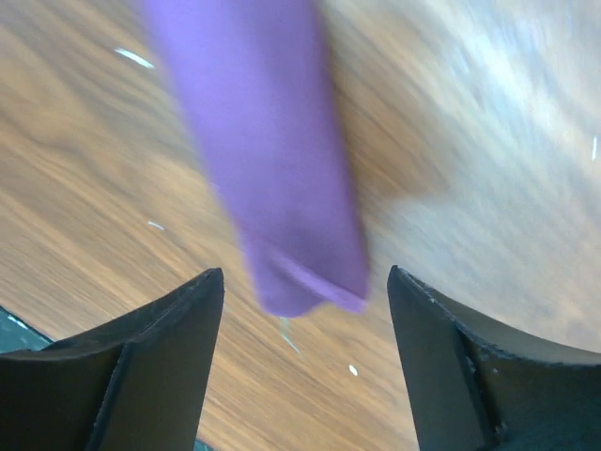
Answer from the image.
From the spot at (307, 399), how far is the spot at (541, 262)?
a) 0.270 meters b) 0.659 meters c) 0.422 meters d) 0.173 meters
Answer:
d) 0.173 meters
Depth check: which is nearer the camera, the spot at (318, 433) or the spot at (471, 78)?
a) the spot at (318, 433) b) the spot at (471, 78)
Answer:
b) the spot at (471, 78)
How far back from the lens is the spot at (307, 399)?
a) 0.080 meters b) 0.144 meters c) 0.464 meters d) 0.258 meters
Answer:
d) 0.258 meters
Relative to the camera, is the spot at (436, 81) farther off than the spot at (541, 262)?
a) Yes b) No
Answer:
b) No
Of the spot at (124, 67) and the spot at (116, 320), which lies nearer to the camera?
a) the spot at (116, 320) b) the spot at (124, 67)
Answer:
a) the spot at (116, 320)
